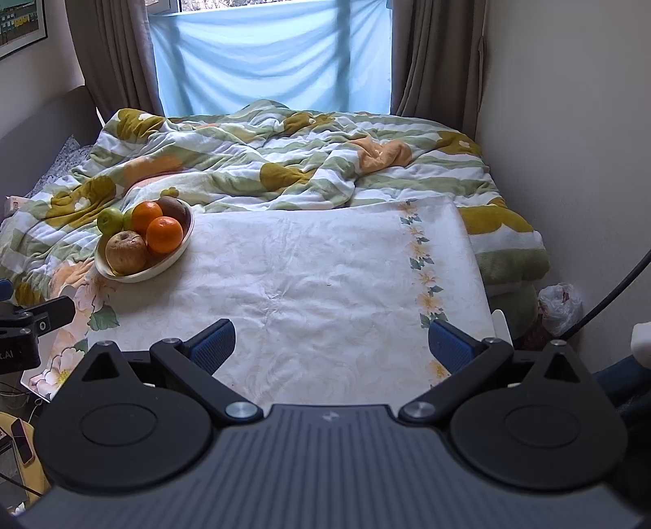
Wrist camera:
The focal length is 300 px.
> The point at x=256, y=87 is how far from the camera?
142.5 centimetres
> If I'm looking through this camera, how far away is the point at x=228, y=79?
138.4 centimetres
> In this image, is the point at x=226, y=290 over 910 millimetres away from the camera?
no
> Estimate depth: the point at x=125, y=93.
118.4 centimetres
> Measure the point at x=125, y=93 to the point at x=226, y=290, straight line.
151.8 centimetres
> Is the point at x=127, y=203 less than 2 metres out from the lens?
yes
